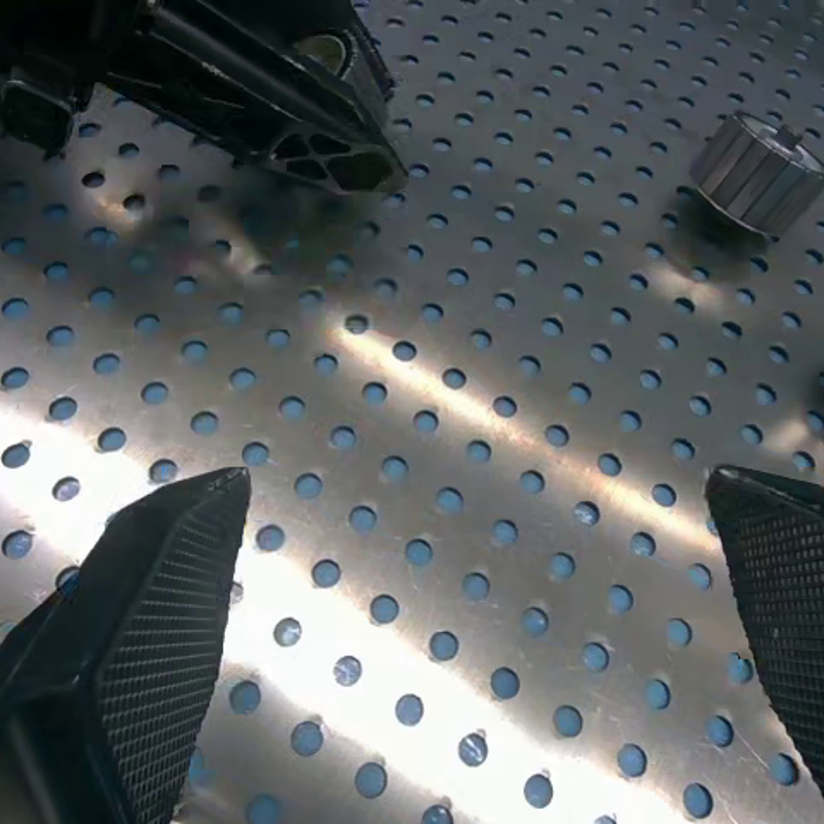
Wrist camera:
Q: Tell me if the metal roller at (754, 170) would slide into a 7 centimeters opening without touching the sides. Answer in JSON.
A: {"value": true}
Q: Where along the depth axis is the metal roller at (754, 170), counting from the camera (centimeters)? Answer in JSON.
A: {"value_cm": 20.8}
